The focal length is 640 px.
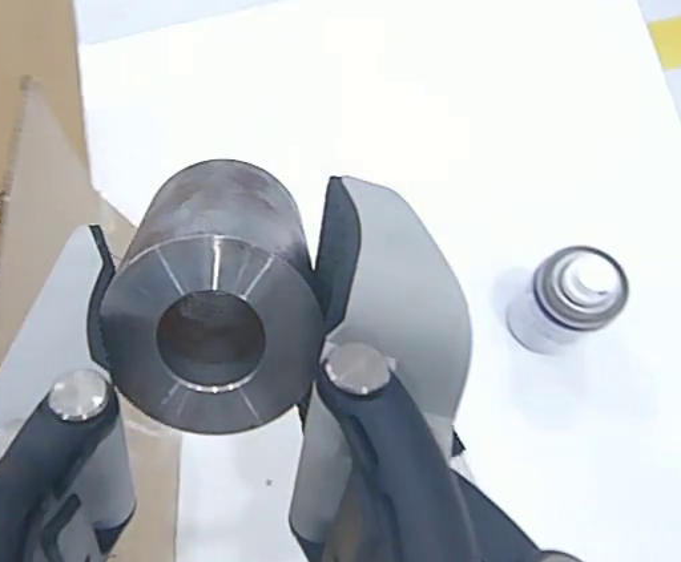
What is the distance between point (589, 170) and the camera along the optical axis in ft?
1.498

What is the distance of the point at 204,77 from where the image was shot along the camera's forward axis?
0.490 meters

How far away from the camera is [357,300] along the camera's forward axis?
9.2 centimetres

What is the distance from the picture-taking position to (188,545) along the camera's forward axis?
42.9 cm

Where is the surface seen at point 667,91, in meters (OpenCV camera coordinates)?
(0.225, -0.129, 0.465)

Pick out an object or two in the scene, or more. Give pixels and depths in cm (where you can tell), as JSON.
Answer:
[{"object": "steel cylinder", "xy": [217, 219]}, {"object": "spray can", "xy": [563, 296], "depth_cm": 34.8}]

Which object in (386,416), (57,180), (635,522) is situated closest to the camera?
(386,416)

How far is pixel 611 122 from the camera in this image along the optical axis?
462 millimetres

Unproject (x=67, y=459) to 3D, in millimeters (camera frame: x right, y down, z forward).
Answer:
(-33, 22, 78)

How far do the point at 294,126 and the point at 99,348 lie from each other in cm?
40.0

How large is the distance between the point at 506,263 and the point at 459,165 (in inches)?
2.94

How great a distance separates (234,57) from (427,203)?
190mm

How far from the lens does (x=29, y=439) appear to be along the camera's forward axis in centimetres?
7.8

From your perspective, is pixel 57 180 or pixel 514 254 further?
pixel 514 254

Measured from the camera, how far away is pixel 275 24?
49.2 centimetres

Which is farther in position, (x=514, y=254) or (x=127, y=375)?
(x=514, y=254)

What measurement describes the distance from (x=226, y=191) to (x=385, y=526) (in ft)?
0.201

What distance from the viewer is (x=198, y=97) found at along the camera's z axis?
1.597 ft
